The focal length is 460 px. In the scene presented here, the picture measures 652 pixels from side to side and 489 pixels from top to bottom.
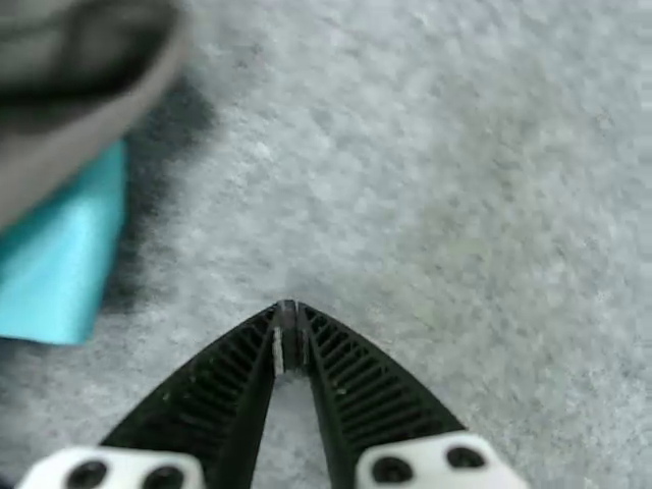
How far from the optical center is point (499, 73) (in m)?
0.138

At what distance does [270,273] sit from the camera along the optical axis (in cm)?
12.8

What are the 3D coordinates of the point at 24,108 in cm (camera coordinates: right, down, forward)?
(-5.7, -2.6, 9.2)

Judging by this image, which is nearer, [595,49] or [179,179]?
[179,179]

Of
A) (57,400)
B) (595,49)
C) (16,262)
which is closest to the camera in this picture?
(16,262)

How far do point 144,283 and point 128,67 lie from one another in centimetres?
5.4

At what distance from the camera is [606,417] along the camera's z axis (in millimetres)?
155

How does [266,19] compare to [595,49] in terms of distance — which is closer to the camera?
[266,19]

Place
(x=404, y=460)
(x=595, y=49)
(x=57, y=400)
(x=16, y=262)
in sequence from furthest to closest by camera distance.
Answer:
(x=595, y=49), (x=57, y=400), (x=16, y=262), (x=404, y=460)

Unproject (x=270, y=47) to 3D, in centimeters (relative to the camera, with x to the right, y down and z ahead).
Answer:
(-1.2, -5.1, 12.3)

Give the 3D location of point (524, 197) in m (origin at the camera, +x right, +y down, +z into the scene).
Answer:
(0.065, -0.013, 0.143)

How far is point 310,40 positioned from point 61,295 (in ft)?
0.289

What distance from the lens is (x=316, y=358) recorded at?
0.105 m

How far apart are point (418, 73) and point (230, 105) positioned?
54 millimetres

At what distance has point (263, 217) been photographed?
12.6 cm

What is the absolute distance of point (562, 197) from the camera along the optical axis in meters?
0.146

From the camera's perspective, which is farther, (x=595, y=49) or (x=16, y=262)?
(x=595, y=49)

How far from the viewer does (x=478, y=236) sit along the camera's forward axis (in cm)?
14.0

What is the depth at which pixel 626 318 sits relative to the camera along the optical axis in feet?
0.505

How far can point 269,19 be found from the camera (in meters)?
0.123

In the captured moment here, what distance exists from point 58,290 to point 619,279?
16.3cm

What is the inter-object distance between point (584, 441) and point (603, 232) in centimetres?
6.9

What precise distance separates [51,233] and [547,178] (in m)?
0.136
